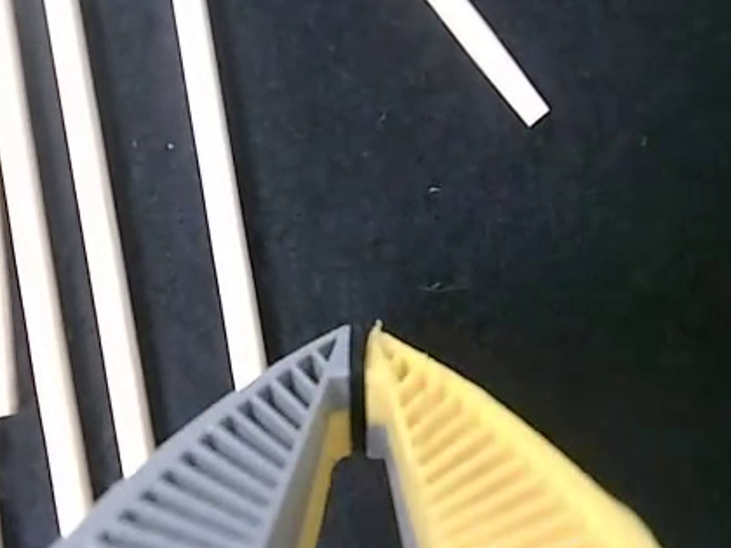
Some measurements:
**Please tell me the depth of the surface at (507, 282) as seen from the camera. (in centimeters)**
14.3

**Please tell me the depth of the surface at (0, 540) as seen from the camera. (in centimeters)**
15.5

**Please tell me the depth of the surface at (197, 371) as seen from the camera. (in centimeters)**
15.0

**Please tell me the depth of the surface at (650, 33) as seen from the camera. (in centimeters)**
14.0

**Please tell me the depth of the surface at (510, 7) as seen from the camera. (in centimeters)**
14.3

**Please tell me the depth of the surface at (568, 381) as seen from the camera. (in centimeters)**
14.1

